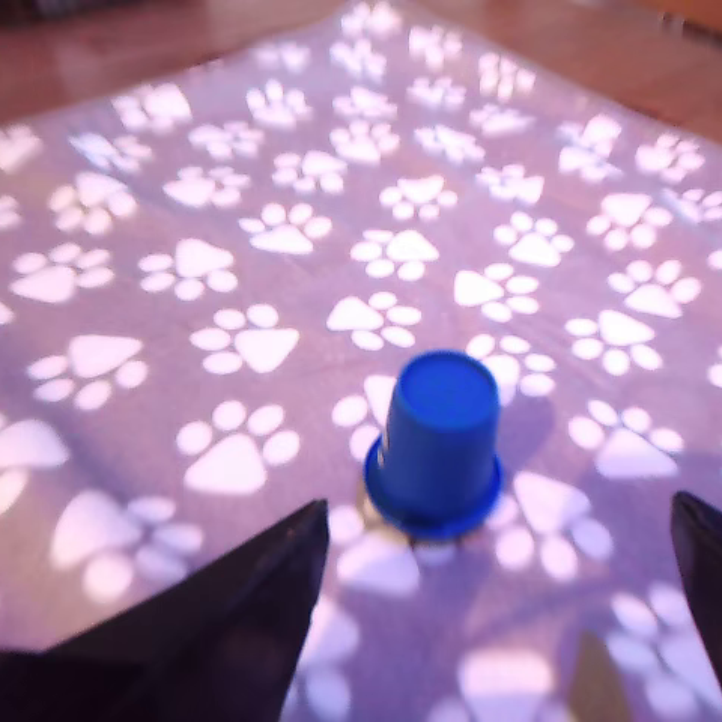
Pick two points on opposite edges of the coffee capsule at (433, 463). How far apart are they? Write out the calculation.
Actual span ≈ 4.7 cm
Opposite edges: (433, 351), (433, 540)
Apparent span = 540 - 351 = 189 px
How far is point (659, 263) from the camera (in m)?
0.269
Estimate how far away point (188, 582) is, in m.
0.099
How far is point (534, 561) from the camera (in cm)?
17.2
